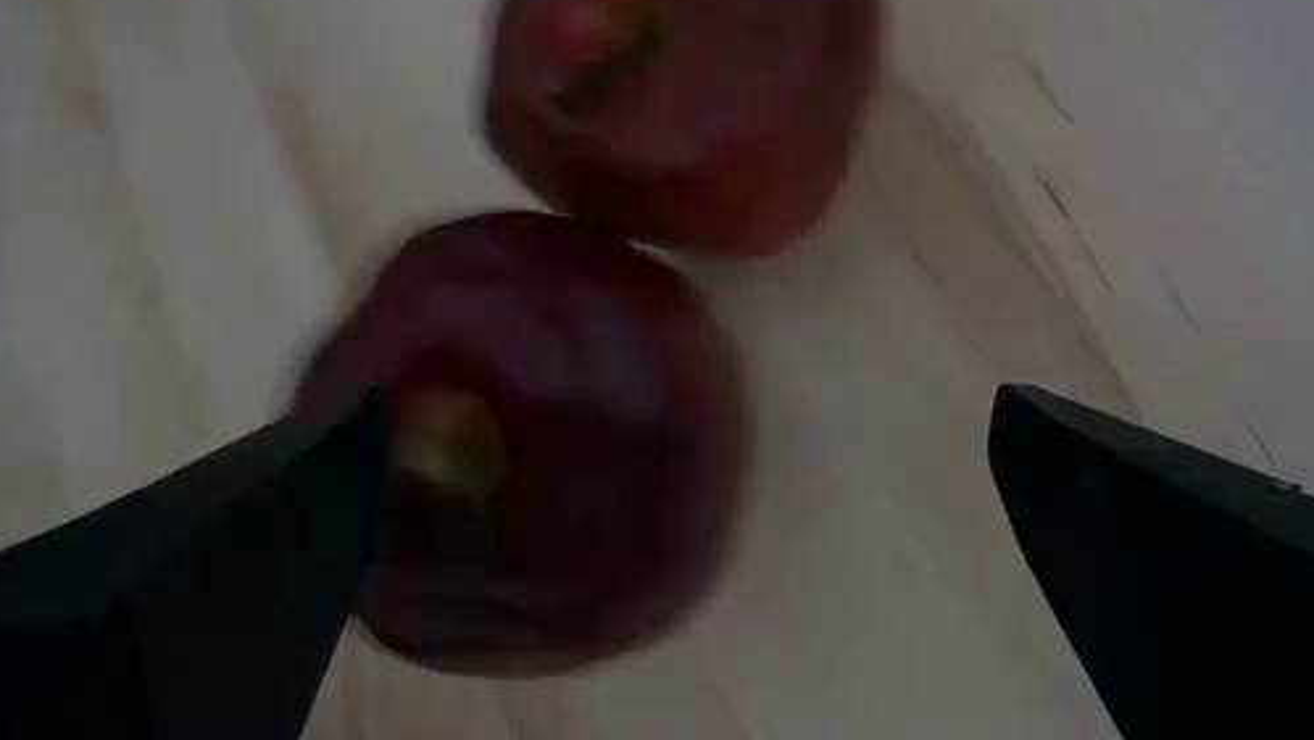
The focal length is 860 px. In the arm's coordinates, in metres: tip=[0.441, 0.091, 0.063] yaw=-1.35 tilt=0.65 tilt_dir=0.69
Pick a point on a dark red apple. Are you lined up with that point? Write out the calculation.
Dark red apple: pixel (538, 343)
Going straight down, the gripper lands at: (722, 421)
Gap right in the picture ≈ -0.021 m
Gap up in the picture ≈ 0.010 m
Picture right, in the arm's axes = (cos(yaw), sin(yaw)) = (cos(-1.35), sin(-1.35)) = (0.219, -0.976)
Picture up, in the arm's axes = (-sin(yaw), cos(yaw)) = (0.976, 0.219)
Move = gap right · picture right + gap up · picture up = -0.021 · (0.219, -0.976) + 0.010 · (0.976, 0.219) = (0.005, 0.023) m
New position = tip + move = (0.441, 0.091) + (0.005, 0.023) = (0.446, 0.114) m
Distance to move = √(0.005² + 0.023²) = 0.024 m
Lined up (within 0.02 m)? 0.024 ≥ 0.02, so no
